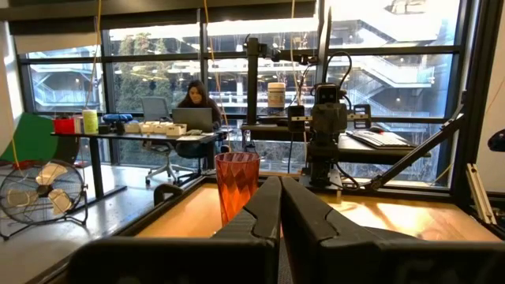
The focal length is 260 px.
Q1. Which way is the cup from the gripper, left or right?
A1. Left.

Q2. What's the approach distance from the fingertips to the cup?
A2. 347 millimetres.

